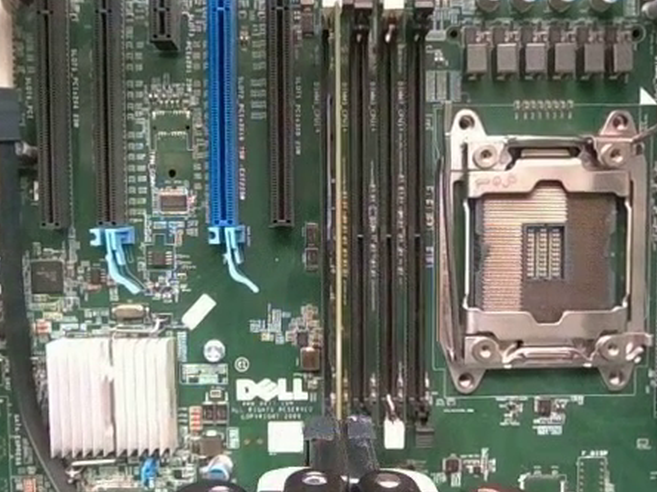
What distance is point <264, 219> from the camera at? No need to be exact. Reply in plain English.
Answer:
Close to 213mm.
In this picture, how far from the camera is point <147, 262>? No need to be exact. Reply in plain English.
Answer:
Depth: 211mm.
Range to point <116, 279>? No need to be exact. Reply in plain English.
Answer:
About 194mm.
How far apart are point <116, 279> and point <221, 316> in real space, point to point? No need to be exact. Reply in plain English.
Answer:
They're about 41mm apart.
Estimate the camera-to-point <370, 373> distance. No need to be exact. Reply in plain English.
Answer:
About 213mm.
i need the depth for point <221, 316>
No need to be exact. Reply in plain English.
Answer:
The depth is 213mm.
